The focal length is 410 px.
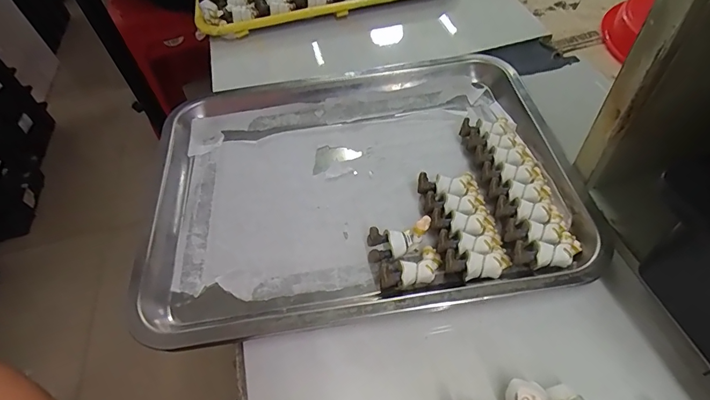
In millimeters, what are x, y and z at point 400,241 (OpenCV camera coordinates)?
(34, 30, 301)

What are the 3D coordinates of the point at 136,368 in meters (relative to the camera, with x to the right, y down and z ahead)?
(-0.806, 0.621, 1.502)

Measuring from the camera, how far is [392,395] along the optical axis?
0.262 m

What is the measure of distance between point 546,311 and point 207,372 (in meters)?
1.577

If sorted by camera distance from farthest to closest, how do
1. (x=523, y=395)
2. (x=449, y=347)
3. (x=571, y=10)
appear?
(x=571, y=10), (x=449, y=347), (x=523, y=395)

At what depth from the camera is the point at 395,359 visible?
272mm

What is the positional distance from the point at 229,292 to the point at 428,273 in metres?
0.150

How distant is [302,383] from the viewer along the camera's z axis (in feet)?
0.890

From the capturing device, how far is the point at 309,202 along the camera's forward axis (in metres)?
0.348

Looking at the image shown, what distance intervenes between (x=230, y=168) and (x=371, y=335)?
0.205 m

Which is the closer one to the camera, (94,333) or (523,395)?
(523,395)

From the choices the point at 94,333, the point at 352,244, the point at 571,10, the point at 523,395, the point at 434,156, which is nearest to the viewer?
the point at 523,395

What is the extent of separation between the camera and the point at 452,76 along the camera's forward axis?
421 mm

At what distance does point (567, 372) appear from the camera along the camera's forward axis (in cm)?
26.5

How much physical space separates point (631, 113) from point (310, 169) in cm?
24.5

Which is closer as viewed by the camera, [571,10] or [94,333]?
[571,10]

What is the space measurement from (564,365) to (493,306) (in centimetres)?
5.6

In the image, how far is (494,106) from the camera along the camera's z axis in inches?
15.89

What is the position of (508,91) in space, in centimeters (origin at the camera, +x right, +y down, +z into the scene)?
(14.9, -10.5, 39.7)

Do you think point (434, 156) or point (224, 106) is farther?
point (224, 106)

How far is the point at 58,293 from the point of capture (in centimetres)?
145.1

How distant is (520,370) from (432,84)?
11.03 inches

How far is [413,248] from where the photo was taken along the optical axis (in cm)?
30.4
